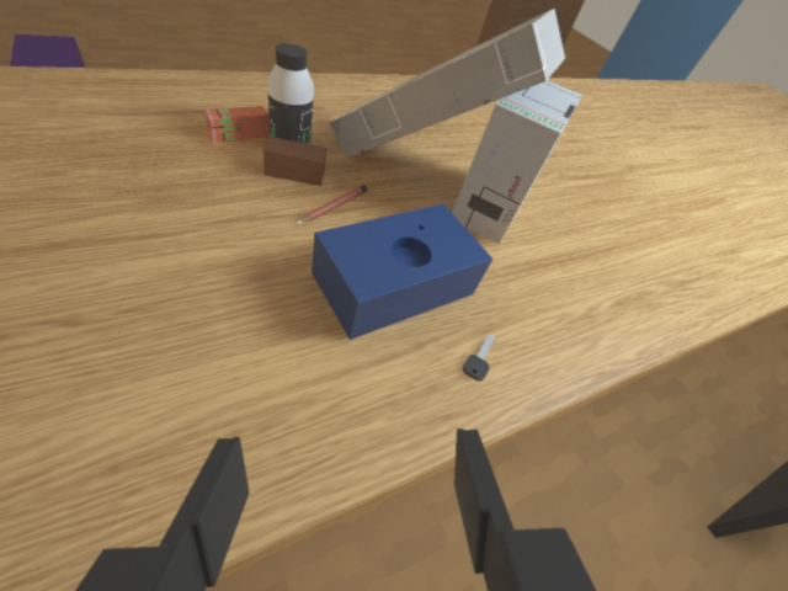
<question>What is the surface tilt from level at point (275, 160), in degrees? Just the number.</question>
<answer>90</answer>
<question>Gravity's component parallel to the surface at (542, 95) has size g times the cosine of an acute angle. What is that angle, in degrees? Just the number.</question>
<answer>90</answer>
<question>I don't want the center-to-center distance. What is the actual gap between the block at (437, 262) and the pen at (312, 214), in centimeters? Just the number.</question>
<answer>6</answer>
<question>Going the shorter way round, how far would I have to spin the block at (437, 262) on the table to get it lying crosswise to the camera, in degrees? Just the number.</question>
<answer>31</answer>
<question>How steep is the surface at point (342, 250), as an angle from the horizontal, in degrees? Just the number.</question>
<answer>0</answer>
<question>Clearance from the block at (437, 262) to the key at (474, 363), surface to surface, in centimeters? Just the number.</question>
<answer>4</answer>
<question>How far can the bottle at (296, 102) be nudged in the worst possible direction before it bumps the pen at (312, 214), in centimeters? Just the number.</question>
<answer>8</answer>
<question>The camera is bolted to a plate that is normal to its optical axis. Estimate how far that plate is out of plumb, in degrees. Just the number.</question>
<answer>49</answer>
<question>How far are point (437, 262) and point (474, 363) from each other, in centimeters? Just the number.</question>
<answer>9</answer>
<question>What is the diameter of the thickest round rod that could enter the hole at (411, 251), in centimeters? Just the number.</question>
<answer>3</answer>
